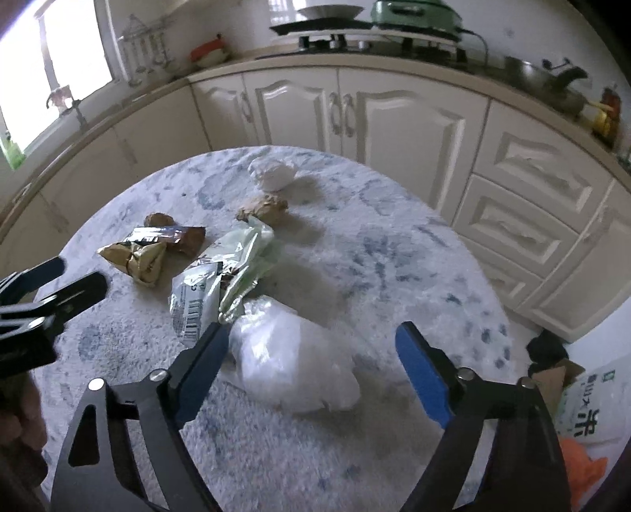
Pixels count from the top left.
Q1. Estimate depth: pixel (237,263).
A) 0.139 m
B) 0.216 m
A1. A

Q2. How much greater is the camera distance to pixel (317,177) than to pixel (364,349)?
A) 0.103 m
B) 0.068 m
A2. A

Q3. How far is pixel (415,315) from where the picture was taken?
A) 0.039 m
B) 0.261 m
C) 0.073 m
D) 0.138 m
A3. D

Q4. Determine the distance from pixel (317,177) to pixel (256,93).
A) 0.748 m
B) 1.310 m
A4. A

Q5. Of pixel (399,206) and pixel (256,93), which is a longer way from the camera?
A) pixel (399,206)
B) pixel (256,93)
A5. B

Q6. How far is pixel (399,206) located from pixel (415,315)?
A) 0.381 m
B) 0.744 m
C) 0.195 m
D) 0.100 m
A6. D

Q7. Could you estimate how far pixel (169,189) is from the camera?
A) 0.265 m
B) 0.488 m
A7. A

